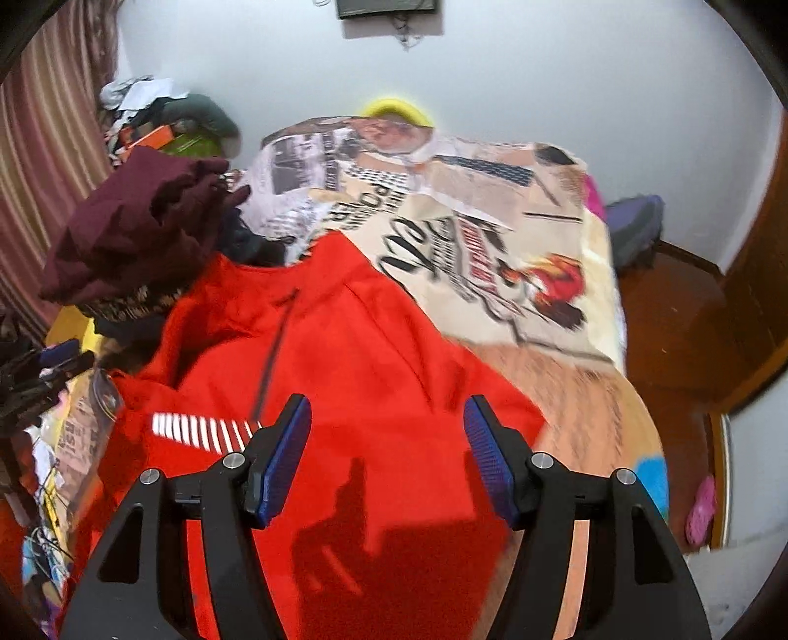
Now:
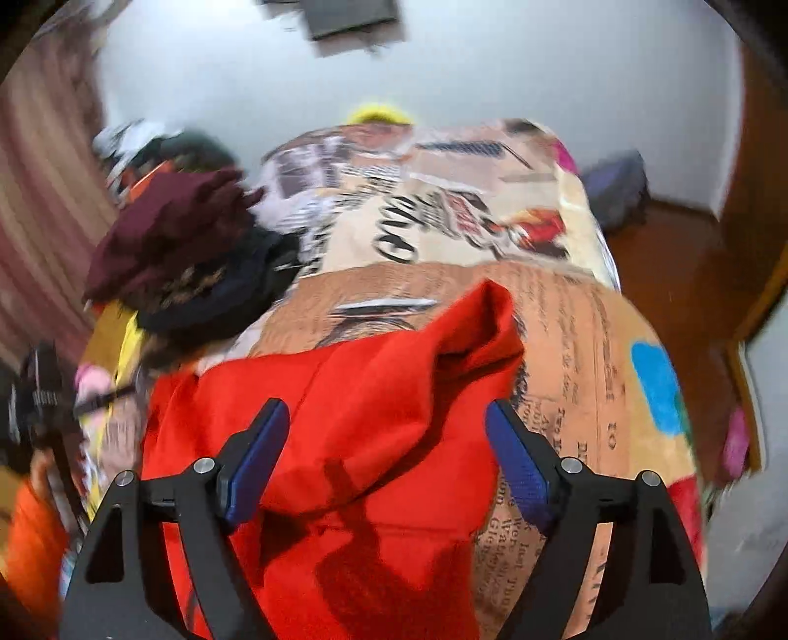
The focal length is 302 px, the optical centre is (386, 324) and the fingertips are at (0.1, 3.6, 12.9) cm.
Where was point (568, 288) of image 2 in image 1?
[587, 389]
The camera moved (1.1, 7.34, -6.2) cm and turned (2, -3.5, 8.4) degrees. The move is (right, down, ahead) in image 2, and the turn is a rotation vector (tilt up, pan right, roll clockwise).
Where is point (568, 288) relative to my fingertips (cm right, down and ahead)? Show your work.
Match in image 1: (587, 389)
Lens distortion: too large to triangulate
Estimated depth: about 26.2 cm
Right of the camera: about 18.4 cm
Down from the camera: about -3.6 cm
From the fingertips = (right, down, depth) - fingertips = (18.4, -3.6, 26.2) - (0.1, 3.6, 12.9) = (18.3, -7.2, 13.3) cm
Between the fingers? no
